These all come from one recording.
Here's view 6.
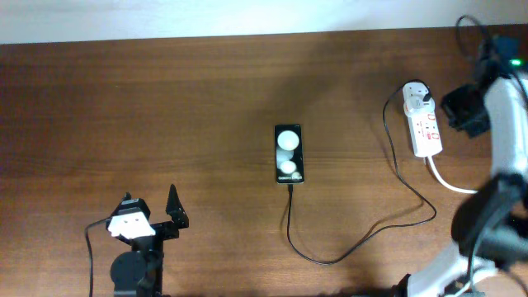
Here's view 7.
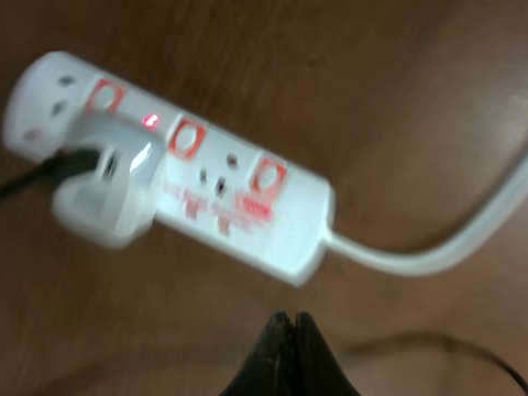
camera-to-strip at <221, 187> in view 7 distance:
218 mm
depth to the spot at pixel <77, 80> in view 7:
220 mm
